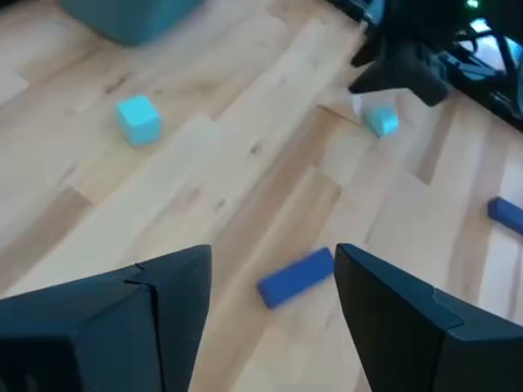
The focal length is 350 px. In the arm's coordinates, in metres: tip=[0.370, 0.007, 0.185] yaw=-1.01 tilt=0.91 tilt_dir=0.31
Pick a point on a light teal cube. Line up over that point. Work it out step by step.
Light teal cube: pixel (140, 115)
Going straight down, the gripper lands at: (179, 344)
Gap right in the picture ~ -0.058 m
Gap up in the picture ~ 0.186 m
Picture right, in the arm's axes = (cos(yaw), sin(yaw)) = (cos(-1.01), sin(-1.01)) = (0.532, -0.847)
Picture up, in the arm's axes = (-sin(yaw), cos(yaw)) = (0.847, 0.532)
Move = gap right * picture right + gap up * picture up = -0.058 * (0.532, -0.847) + 0.186 * (0.847, 0.532) = (0.127, 0.148) m
Target = tip + move = (0.370, 0.007) + (0.127, 0.148) = (0.497, 0.155) m
Length of the move = sqrt(0.127**2 + 0.148**2) = 0.195 m
Already lined up (within 0.02 m)? 0.195 >= 0.02, so no
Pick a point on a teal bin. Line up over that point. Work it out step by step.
Teal bin: pixel (132, 21)
Going straight down, the gripper lands at: (179, 344)
Gap right in the picture ~ -0.083 m
Gap up in the picture ~ 0.295 m
Picture right, in the arm's axes = (cos(yaw), sin(yaw)) = (cos(-1.01), sin(-1.01)) = (0.532, -0.847)
Picture up, in the arm's axes = (-sin(yaw), cos(yaw)) = (0.847, 0.532)
Move = gap right * picture right + gap up * picture up = -0.083 * (0.532, -0.847) + 0.295 * (0.847, 0.532) = (0.206, 0.227) m
Target = tip + move = (0.370, 0.007) + (0.206, 0.227) = (0.576, 0.234) m
Length of the move = sqrt(0.206**2 + 0.227**2) = 0.307 m
Already lined up (within 0.02 m)? 0.307 >= 0.02, so no
